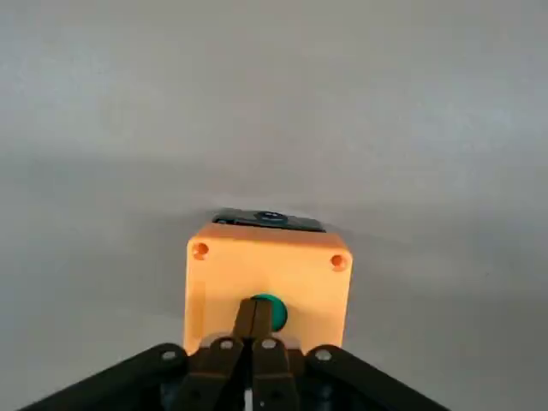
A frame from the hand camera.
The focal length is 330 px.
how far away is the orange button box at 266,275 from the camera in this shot ~16 cm
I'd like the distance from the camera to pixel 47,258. ~23 cm
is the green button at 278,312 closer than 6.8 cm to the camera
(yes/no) No
